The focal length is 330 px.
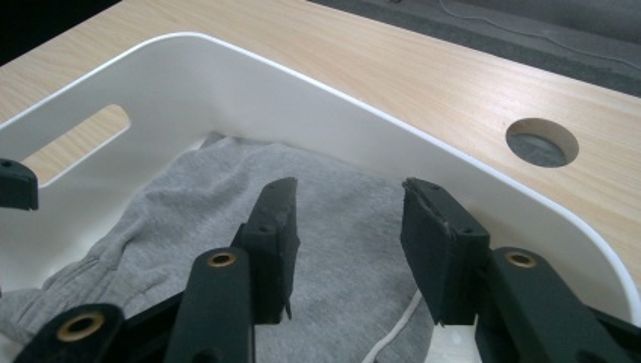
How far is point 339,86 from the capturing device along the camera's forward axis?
1.008 feet

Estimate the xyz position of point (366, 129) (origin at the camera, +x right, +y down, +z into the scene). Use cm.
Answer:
(2.3, -2.6, 16.0)

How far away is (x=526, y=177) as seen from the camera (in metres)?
0.232

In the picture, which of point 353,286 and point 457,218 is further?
point 353,286

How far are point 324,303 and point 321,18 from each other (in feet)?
1.095

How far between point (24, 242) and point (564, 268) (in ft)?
0.941

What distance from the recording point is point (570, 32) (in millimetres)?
1327

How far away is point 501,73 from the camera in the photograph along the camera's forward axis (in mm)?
295

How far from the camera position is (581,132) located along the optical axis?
0.249m

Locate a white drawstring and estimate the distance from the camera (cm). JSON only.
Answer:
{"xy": [402, 321], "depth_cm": 12.3}

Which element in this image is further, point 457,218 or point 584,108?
point 584,108

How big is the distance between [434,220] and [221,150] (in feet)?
0.608

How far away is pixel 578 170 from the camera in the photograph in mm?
231

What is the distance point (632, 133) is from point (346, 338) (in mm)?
268

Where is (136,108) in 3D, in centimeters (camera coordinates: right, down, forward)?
(-12.5, -5.1, 22.3)

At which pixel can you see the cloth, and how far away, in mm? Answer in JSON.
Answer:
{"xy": [333, 220], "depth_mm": 165}

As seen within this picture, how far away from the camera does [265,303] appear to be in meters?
0.075

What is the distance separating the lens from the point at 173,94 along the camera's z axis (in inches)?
9.23
